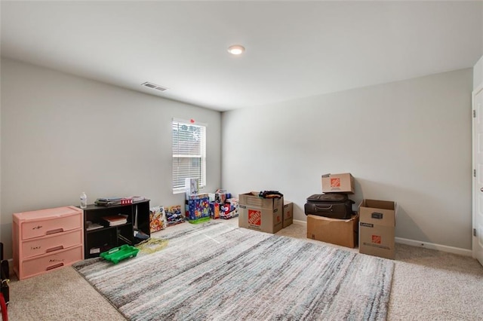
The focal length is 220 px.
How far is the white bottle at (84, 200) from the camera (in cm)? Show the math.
Edge pixels: (83, 191), (83, 208)
Physical span ≈ 22.2 cm
Span in the image = 208 − 191 = 17 px
Distance = focal length × physical span / span in the image = 220 × 22.2 / 17 = 287.3 cm
